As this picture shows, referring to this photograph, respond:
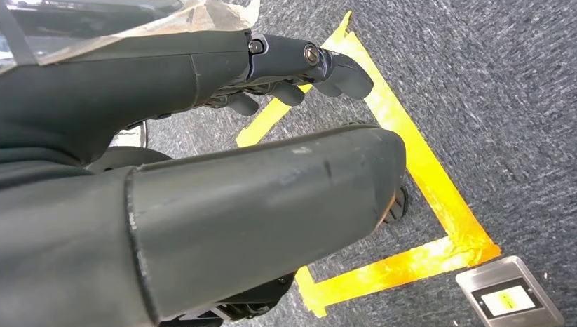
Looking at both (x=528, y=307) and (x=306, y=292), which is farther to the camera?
(x=306, y=292)

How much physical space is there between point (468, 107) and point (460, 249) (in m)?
0.26

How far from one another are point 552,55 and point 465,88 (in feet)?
0.40

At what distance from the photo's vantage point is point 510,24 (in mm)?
485

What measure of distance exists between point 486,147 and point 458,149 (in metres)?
0.04

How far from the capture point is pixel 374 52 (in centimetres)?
64.5

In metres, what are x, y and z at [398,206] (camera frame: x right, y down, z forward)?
(0.230, 0.090, 0.635)

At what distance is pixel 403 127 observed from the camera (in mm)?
621

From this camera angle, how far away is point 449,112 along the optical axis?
22.05 inches

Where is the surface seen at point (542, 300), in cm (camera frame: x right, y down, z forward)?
(41.6, 22.5, 49.2)

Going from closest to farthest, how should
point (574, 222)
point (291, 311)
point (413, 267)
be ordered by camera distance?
point (574, 222) < point (413, 267) < point (291, 311)

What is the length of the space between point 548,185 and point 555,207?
3.5 cm

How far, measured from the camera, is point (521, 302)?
0.51 meters

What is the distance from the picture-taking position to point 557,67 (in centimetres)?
45.5

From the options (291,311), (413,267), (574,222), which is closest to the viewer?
(574,222)

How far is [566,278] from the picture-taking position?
0.47 metres

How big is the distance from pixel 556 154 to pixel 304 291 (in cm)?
65.7

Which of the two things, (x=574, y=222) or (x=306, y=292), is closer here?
(x=574, y=222)

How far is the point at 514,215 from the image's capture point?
0.51m

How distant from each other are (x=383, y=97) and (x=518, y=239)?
1.163ft

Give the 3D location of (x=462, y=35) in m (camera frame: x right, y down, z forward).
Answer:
(0.306, -0.225, 0.532)

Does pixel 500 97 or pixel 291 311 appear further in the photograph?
pixel 291 311

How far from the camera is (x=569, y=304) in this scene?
476 mm
